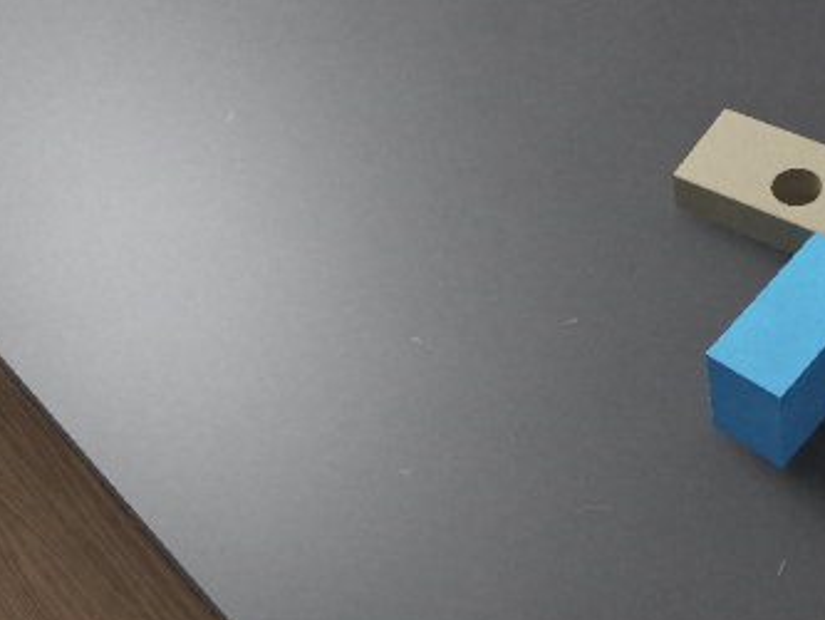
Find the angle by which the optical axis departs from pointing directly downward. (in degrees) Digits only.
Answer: 39
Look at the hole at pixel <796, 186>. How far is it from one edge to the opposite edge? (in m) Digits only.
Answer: 0.020
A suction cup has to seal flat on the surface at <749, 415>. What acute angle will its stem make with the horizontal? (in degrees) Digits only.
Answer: 0
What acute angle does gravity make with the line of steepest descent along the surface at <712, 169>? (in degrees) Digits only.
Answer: 90
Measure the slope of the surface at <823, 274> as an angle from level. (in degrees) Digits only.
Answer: 0
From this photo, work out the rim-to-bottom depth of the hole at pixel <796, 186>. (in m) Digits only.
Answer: 0.015
